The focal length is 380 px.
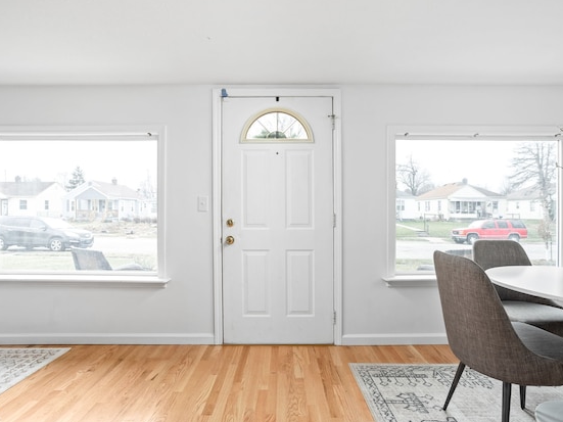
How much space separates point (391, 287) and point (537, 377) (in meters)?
1.68

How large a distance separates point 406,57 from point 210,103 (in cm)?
158

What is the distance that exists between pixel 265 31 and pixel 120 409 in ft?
7.68

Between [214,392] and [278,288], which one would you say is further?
[278,288]

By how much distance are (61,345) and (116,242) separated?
3.10 feet

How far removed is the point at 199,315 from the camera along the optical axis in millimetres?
3240

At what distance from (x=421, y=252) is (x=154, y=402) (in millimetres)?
2388

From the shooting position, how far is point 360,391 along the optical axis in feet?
7.77

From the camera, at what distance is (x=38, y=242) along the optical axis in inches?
135

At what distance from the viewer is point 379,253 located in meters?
3.25

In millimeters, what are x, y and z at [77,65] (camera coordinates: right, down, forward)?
(-1491, -1058, 2812)

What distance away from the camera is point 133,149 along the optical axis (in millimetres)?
3383

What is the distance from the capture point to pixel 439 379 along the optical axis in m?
2.54

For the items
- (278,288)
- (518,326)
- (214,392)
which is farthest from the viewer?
(278,288)

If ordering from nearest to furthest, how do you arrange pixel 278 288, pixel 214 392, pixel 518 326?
pixel 518 326
pixel 214 392
pixel 278 288

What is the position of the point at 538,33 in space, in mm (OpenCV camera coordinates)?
(1526, -1054, 2283)

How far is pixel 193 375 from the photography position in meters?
2.62

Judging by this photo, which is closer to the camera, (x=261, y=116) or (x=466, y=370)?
(x=466, y=370)

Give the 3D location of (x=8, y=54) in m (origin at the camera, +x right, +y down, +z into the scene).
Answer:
(-1.84, -1.06, 2.60)

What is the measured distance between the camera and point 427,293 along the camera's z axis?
10.6 ft

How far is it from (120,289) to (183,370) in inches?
38.4

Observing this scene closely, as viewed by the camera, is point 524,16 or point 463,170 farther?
point 463,170

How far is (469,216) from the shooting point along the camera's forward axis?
11.1 ft
